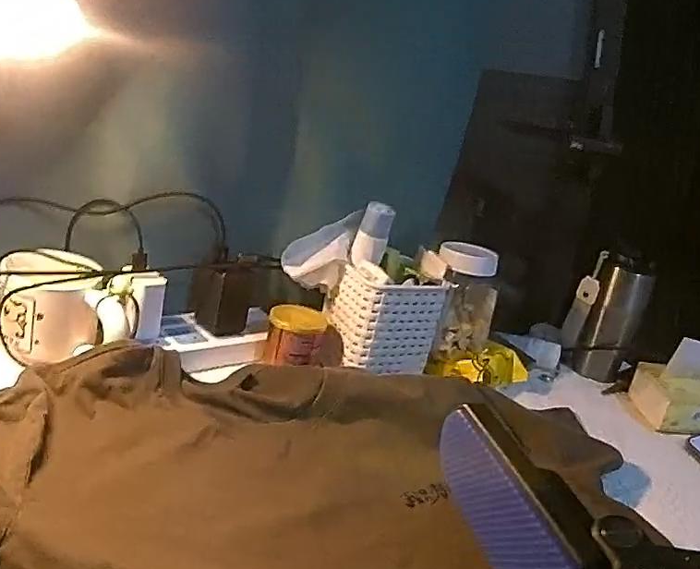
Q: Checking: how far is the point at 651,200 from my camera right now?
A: 77.4 cm
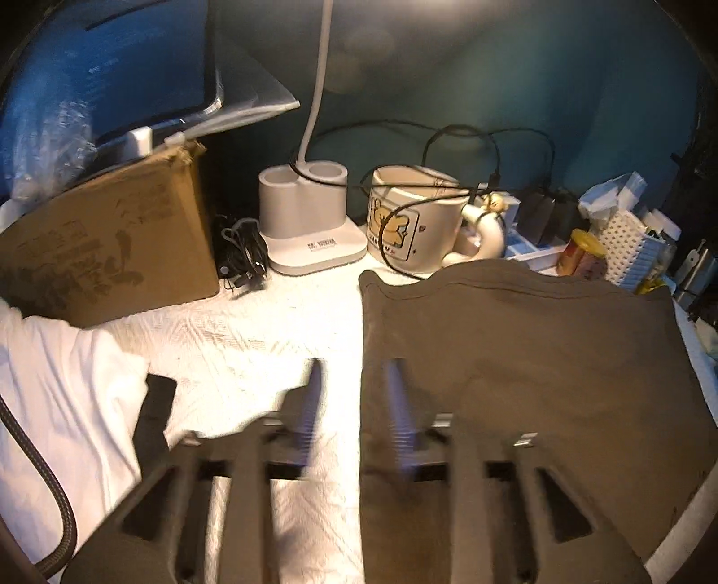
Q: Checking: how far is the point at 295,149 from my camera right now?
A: 23.8 cm
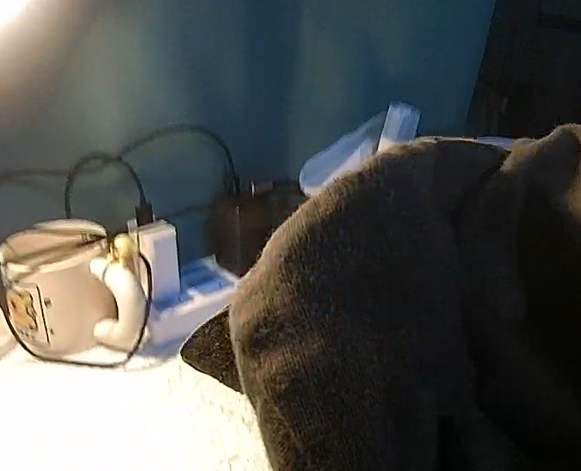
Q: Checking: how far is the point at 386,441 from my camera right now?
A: 9.0 cm
